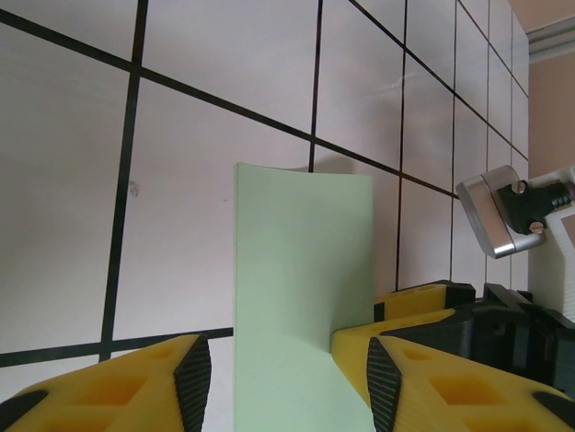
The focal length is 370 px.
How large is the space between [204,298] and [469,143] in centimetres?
34.0

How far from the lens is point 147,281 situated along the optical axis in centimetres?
13.5

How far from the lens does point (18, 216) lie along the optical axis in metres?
0.107

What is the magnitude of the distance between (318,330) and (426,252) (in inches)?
5.66

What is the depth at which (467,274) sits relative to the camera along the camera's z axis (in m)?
0.367

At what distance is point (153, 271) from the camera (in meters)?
0.136

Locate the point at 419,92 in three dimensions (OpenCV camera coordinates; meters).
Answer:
(0.109, -0.102, 0.301)

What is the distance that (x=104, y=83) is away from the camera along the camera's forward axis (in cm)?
12.6

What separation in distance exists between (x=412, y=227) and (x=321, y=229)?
11.2 centimetres

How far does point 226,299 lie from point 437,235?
224 mm

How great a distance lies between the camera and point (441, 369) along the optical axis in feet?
0.236

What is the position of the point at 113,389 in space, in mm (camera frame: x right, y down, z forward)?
(-35, 35, 72)

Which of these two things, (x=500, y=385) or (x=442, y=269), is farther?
(x=442, y=269)

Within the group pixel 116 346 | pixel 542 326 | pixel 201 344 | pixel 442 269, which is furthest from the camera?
pixel 442 269

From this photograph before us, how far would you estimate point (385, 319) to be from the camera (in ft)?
0.746

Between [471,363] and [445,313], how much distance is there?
0.103 metres

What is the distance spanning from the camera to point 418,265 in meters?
0.290

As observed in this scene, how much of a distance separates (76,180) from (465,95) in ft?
1.249

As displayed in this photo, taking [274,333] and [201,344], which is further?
[274,333]

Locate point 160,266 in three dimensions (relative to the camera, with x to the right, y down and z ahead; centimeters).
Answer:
(-4.9, 1.9, 13.8)

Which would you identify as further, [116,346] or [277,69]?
[277,69]

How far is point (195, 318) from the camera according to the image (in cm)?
14.8

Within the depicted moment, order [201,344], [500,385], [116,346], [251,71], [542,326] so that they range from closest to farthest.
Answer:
[500,385], [201,344], [116,346], [542,326], [251,71]
